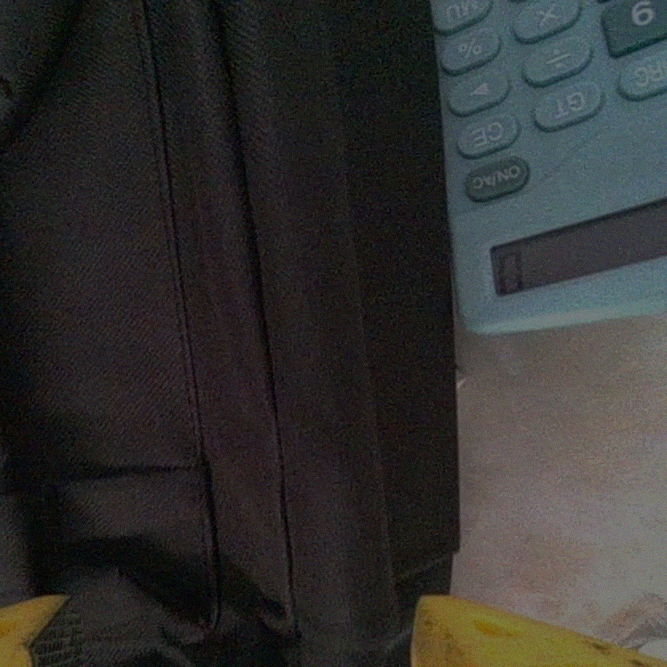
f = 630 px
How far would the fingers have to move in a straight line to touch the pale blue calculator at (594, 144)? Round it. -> 6 inches
